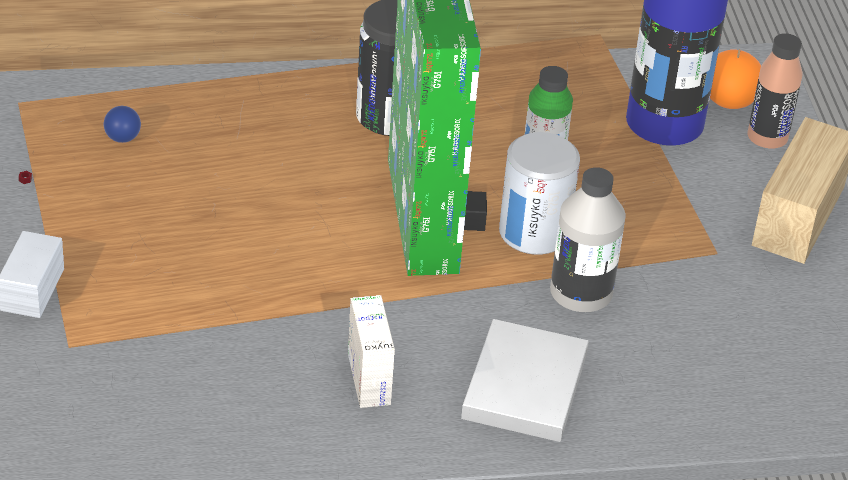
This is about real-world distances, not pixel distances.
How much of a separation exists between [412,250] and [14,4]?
76.4 cm

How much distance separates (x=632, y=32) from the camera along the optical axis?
283.9cm

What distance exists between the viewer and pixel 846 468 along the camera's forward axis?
2072 mm

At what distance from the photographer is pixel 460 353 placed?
2.128m

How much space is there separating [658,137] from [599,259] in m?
0.293

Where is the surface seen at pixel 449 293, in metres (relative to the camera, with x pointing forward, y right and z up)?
(2.191, 0.026, -0.054)

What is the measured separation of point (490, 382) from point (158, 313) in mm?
341

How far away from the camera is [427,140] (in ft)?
6.839

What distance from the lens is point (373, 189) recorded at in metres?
2.301

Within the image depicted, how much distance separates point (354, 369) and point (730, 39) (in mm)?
1724

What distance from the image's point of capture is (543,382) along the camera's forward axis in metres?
2.077

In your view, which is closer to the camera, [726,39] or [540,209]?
[540,209]

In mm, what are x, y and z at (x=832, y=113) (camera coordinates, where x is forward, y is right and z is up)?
(3503, 662, 205)

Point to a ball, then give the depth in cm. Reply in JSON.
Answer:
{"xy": [122, 124], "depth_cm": 230.6}

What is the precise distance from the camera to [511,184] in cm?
219.3

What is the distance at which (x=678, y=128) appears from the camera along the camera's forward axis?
237.0cm

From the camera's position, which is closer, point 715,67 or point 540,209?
point 540,209

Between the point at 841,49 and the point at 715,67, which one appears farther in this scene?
the point at 841,49
